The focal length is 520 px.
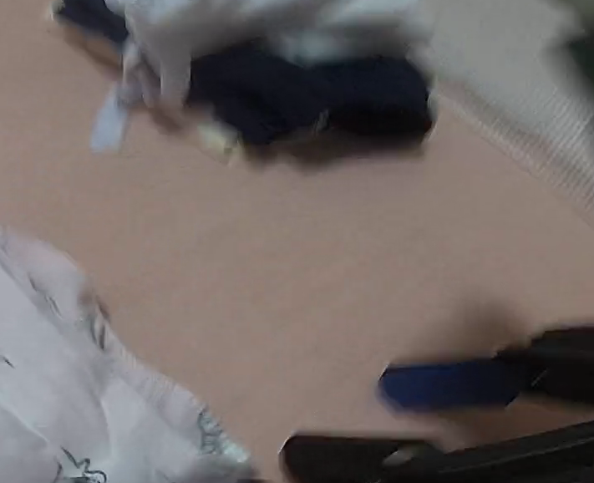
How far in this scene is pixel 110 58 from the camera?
0.249m

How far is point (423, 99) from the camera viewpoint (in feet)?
0.834

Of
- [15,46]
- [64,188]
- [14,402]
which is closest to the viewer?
[14,402]

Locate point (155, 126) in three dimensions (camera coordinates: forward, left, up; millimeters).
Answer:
(217, 59, 52)

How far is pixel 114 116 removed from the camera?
0.214 m

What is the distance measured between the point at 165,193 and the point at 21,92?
9.8 centimetres

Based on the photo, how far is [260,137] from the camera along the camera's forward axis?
223 mm

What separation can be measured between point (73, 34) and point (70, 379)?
0.223m

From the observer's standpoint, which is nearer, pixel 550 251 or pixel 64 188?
pixel 64 188

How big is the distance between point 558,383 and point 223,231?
12.5 cm

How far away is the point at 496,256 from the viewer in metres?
0.226

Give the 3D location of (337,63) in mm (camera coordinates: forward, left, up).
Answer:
(243, -24, 88)

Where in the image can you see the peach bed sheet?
[254, 272]

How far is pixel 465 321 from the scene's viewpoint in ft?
0.639

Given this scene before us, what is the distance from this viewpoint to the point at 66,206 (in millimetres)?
171

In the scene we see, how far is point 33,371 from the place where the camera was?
0.402 ft

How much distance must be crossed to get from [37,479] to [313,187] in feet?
0.510

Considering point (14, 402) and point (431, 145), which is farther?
point (431, 145)
